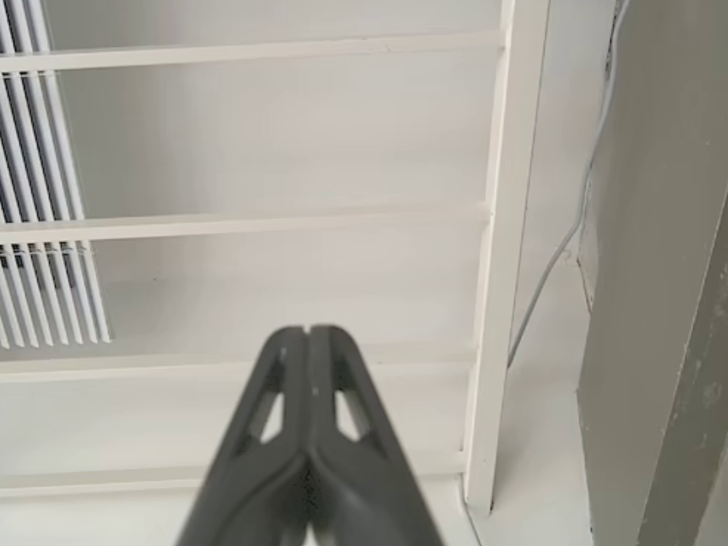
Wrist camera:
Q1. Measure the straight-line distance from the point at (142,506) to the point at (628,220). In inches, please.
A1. 30.5 inches

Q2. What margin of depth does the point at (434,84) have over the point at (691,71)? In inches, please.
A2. 9.9 inches

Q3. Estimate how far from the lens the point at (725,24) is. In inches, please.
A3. 28.2 inches

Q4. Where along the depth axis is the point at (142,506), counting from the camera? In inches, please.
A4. 40.4 inches

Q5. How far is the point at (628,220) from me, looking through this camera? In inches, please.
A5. 37.1 inches

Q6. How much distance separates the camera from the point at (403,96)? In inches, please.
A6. 40.9 inches

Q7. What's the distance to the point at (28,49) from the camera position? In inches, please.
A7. 29.6 inches

